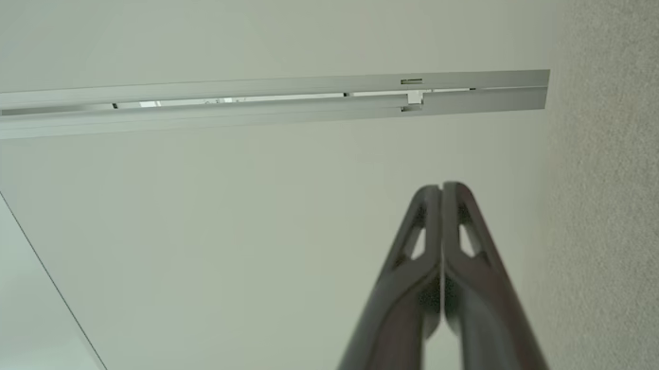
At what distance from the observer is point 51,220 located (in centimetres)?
103.8

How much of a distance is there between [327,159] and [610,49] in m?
0.649

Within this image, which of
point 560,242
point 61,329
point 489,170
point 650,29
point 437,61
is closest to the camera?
point 650,29

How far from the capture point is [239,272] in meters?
1.065

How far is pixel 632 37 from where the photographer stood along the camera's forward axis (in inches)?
8.61

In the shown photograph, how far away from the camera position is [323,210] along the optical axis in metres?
0.944

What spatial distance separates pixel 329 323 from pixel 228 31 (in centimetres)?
69.1

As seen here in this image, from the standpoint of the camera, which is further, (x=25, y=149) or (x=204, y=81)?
(x=25, y=149)

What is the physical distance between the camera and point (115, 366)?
1301 mm

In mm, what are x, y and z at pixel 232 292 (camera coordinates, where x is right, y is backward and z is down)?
(-204, -1101, 236)

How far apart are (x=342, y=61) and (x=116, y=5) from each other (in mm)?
346

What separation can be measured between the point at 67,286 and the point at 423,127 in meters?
0.859

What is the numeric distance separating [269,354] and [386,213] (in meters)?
0.526

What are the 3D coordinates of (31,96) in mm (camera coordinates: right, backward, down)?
(-489, -874, -149)

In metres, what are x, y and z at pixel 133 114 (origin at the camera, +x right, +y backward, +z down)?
(-0.323, -0.862, -0.121)

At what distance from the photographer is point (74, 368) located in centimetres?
127.3

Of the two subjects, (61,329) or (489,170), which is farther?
(61,329)

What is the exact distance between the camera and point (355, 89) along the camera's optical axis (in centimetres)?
78.6

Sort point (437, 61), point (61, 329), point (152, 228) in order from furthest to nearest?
point (61, 329)
point (152, 228)
point (437, 61)

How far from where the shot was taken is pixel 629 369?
246 millimetres

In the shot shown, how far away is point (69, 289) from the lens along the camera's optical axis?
45.40 inches

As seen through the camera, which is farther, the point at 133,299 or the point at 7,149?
the point at 133,299

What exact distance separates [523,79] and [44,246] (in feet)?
3.304
